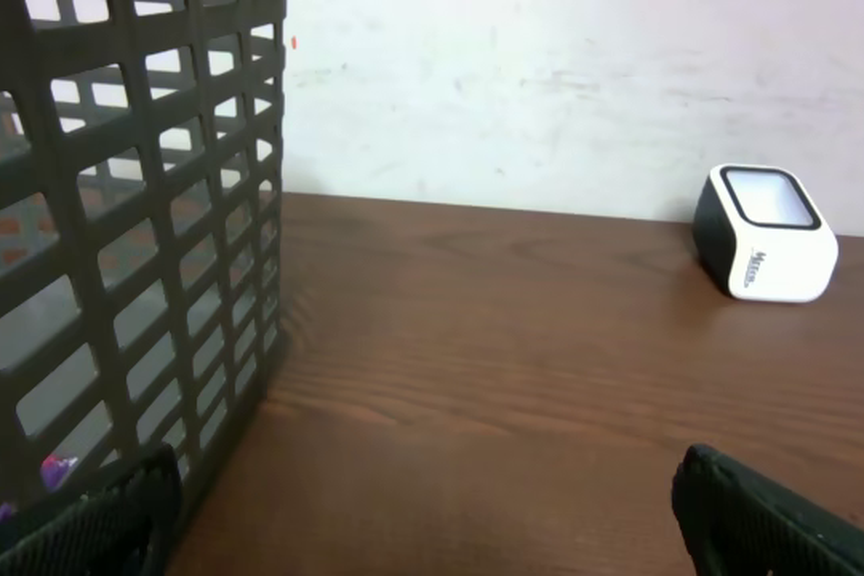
[INFO] the small white scanner box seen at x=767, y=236 fingertip range: 444 millimeters.
